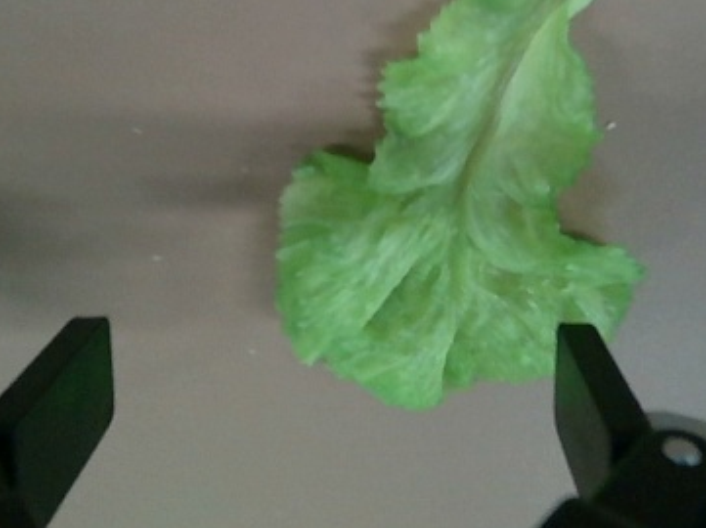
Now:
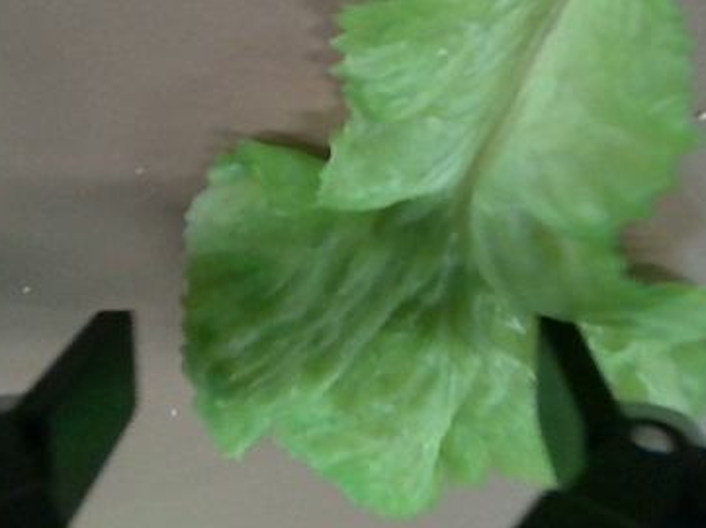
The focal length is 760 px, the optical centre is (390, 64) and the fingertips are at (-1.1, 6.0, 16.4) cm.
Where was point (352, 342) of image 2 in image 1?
[385, 286]
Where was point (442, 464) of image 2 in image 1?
[446, 373]
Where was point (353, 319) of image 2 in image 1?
[385, 270]
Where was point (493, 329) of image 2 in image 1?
[479, 275]
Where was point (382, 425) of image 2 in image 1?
[407, 346]
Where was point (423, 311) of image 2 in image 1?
[433, 266]
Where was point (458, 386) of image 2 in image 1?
[457, 315]
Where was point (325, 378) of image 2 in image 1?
[367, 313]
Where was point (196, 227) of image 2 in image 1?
[286, 208]
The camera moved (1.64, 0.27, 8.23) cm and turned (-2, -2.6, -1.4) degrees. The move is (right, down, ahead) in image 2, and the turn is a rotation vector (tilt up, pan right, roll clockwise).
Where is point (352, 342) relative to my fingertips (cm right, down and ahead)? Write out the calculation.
Match in image 1: (385, 286)
Lens distortion: small
Corrected for the turn = (385, 286) rotated by (2, 2.6, 1.4) degrees = (414, 258)
Parallax in y = 258 - 342 = -84 px
Pixels from centre = 258 - 64 = 194 px
Depth = (focal length * move down - pixels from centre * move ahead) / parallax = (760 * 0.27 - 194 * 8.23) / (-84) = (205.2 - 1596.62) / (-84) = -1391.42 / (-84) = 16.6 cm
Right of the camera = (x - centre x) * depth / focal length = (352 - 390) * 16.6 / 760 = -0.8 cm
Down from the camera = (y - centre y) * depth / focal length = (342 - 64) * 16.6 / 760 = 6.1 cm
From the fingertips = (right, down, depth) - fingertips = (-0.8, 6.1, 16.6) - (-1.1, 6.0, 16.4) = (0.3, 0.1, 0.2) cm
Is that point where the fingertips would close? yes
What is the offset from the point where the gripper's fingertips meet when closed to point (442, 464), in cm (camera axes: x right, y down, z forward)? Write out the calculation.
Match in image 1: (446, 373)
Lens distortion: small
Corrected for the turn = (446, 373) rotated by (2, 2.6, 1.4) degrees = (473, 345)
Parallax in y = 345 - 464 = -119 px
Pixels from centre = 345 - 64 = 281 px
Depth = (focal length * move down - pixels from centre * move ahead) / parallax = (760 * 0.27 - 281 * 8.23) / (-119) = (205.2 - 2312.63) / (-119) = -2107.43 / (-119) = 17.7 cm
Right of the camera = (x - centre x) * depth / focal length = (442 - 390) * 17.7 / 760 = 1.2 cm
Down from the camera = (y - centre y) * depth / focal length = (464 - 64) * 17.7 / 760 = 9.3 cm
From the fingertips = (right, down, depth) - fingertips = (1.2, 9.3, 17.7) - (-1.1, 6.0, 16.4) = (2.3, 3.3, 1.3) cm
Is that point where the fingertips would close? no
